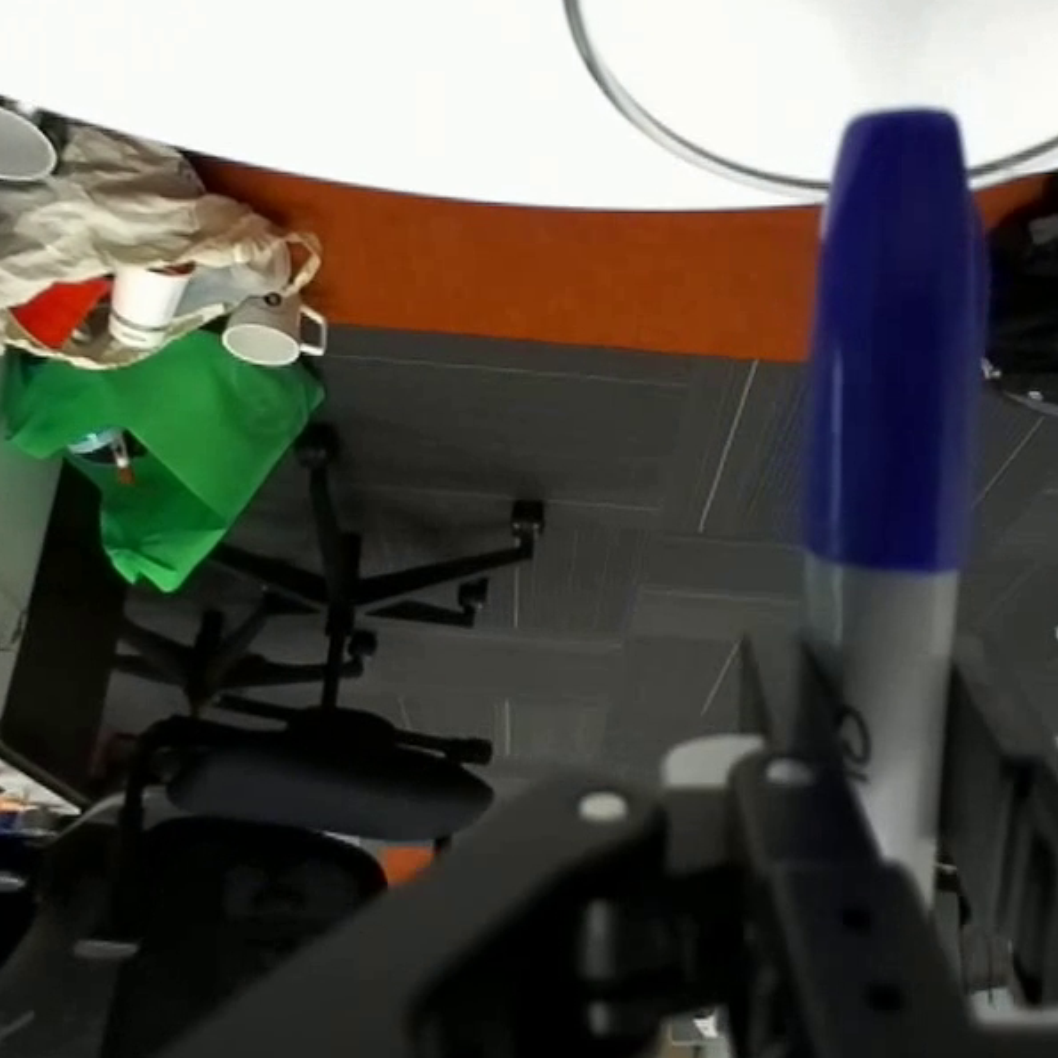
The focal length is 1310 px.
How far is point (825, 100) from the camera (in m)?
0.183
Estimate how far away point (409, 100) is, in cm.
30.3
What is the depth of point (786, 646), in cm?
16.0
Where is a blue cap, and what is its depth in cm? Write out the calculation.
Pixel: (904, 255)
Edge pixels: (884, 567), (912, 111)
Apparent size = √((912 - 884)² + (567 - 111)²) = 457 px
True size ≈ 4.8 cm
Depth = focal length · true size / apparent size = 1310 · 4.8 / 457 = 13.8 cm
